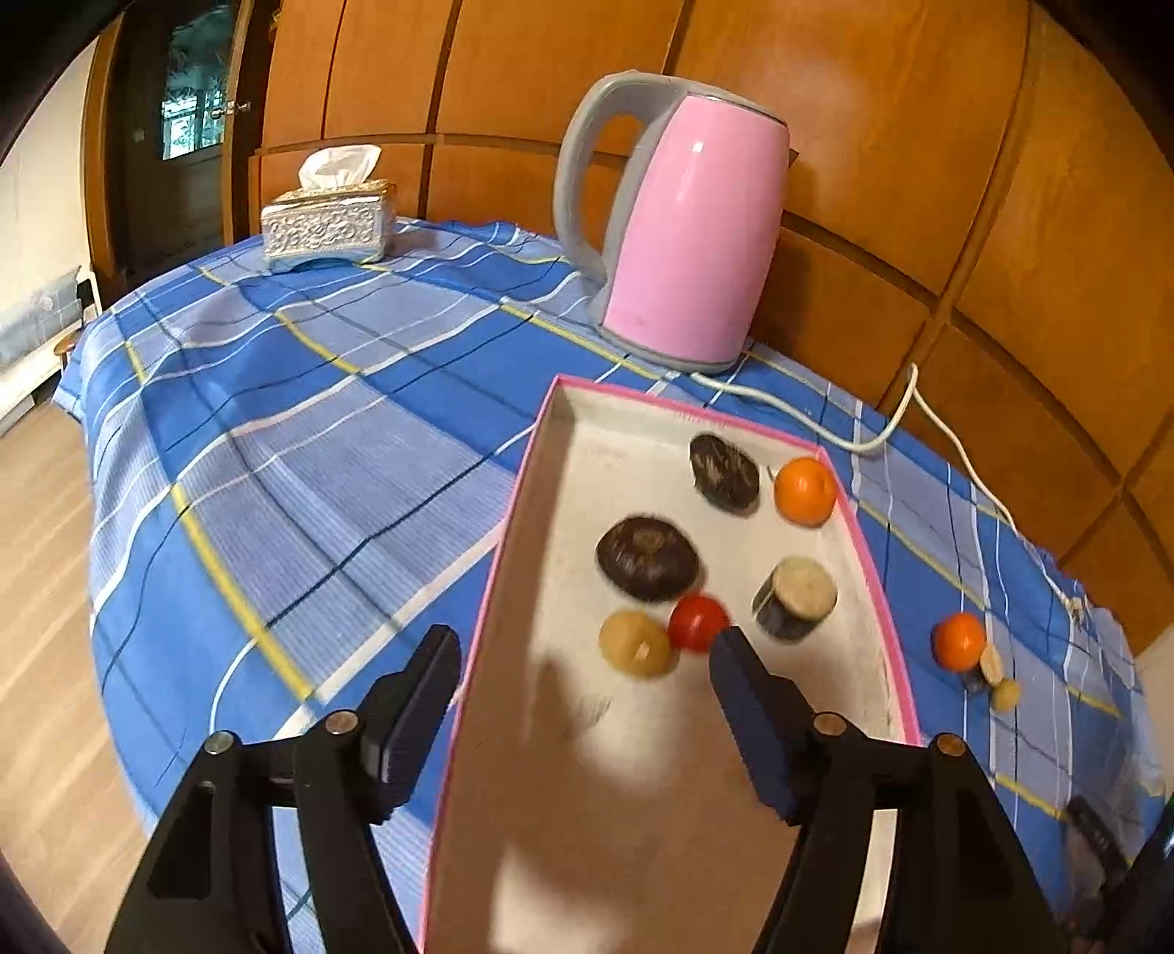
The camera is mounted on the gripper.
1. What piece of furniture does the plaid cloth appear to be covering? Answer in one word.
Table
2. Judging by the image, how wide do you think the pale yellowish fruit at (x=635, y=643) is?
~1.0 inches.
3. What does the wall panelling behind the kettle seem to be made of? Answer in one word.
Wood
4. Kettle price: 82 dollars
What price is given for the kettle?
82 dollars
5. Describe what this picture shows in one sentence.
A black two-fingered gripper reaches over a shallow pink-edged box holding small fruit and vegetable-like items, on a blue plaid cloth with a pink kettle and a tissue box nearby.
